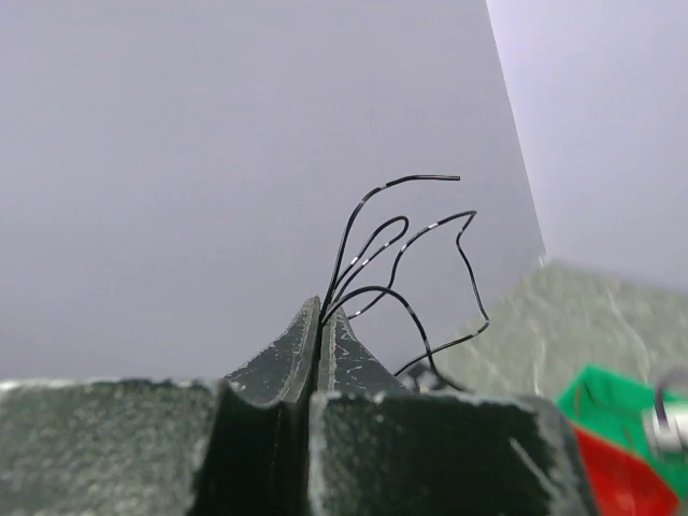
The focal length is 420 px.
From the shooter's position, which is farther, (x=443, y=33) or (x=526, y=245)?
(x=526, y=245)

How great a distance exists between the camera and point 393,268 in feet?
2.990

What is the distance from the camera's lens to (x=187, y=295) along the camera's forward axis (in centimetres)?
72.4

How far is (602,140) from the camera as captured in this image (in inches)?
33.79

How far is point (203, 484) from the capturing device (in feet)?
0.109

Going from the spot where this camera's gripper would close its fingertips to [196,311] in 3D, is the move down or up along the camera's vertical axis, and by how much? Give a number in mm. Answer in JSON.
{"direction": "down", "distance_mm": 71}

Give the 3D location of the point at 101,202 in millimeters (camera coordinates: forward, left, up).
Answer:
(632, 365, 88)

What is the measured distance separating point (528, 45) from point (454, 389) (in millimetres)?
738

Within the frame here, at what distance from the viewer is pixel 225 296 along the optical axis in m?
0.756

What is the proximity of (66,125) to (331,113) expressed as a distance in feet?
1.396

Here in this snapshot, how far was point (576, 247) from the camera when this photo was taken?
1056mm

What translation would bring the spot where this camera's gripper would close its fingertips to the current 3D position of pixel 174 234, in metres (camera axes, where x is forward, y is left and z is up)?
(0.544, 0.271, 0.060)

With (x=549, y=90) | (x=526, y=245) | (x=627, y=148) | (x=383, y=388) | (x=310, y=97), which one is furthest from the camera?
(x=526, y=245)

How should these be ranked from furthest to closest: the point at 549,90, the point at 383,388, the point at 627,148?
the point at 549,90 → the point at 627,148 → the point at 383,388

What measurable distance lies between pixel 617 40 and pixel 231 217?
754 mm

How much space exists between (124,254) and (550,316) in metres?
0.882

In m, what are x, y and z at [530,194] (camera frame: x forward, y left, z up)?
(1.080, -0.485, 0.172)

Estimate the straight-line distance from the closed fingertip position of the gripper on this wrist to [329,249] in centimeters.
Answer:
68.9

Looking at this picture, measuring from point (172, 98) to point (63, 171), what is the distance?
191 millimetres

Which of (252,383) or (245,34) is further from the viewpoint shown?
(245,34)

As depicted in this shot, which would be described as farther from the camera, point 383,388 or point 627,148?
point 627,148

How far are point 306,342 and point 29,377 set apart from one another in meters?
0.731

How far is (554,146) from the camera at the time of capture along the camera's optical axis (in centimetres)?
95.7

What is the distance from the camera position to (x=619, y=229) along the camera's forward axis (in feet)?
3.059

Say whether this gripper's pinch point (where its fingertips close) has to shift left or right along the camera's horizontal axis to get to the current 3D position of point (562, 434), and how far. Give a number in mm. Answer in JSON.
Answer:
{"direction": "right", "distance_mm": 23}

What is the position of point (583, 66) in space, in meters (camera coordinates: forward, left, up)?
(0.811, -0.469, 0.380)

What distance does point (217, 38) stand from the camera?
66.2 cm
